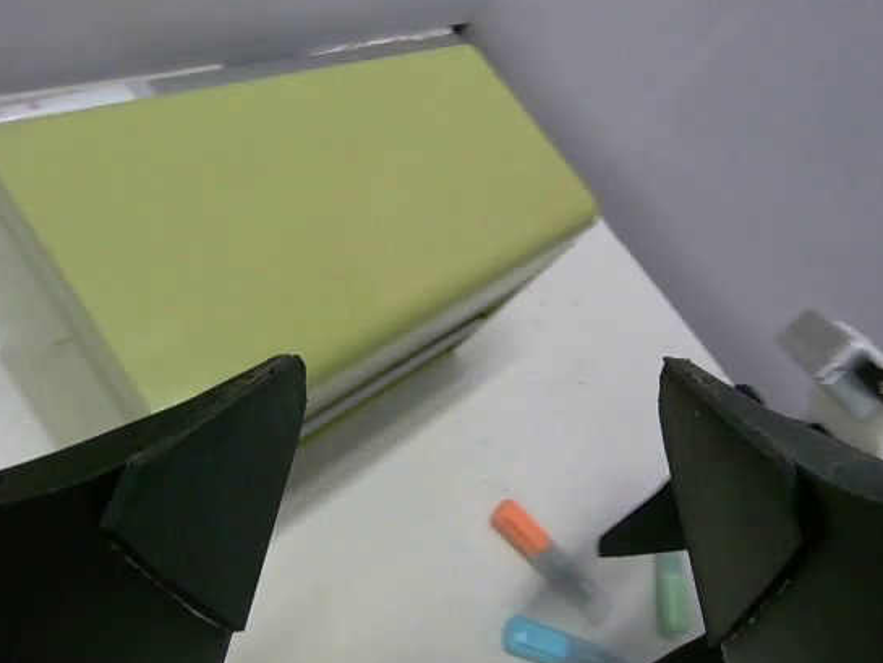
To center on the blue marker at (530, 641), the arm must translate right.
Relative to the end effector, the orange-capped marker at (511, 521) falls on the right.
Along the camera's viewing axis, the orange-capped marker at (511, 521) is 0.478m out.
The camera is separated from the blue marker at (530, 641) by 0.441m.
